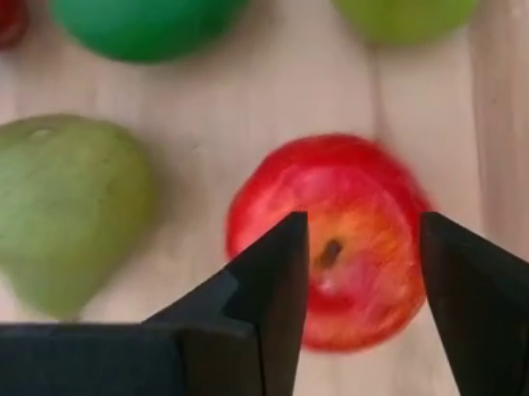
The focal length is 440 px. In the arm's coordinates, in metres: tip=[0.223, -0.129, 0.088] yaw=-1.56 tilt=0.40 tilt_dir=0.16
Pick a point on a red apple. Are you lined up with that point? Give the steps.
Red apple: at (330, 236)
Spot straight below the gripper: (360, 220)
Error right in the picture ≈ -0.009 m
Error up in the picture ≈ -0.005 m
Picture right, in the arm's axes = (cos(yaw), sin(yaw)) = (cos(-1.56), sin(-1.56)) = (0.011, -1.000)
Picture up, in the arm's axes = (-sin(yaw), cos(yaw)) = (1.000, 0.011)
Move = error right × picture right + error up × picture up = -0.009 × (0.011, -1.000) + (-0.005) × (1.000, 0.011) = (-0.005, 0.009) m
New position = tip + move = (0.223, -0.129) + (-0.005, 0.009) = (0.218, -0.120) m
Length of the move = √((-0.005)² + 0.009²) = 0.010 m
Lined up (within 0.02 m)? 0.010 < 0.02, so yes
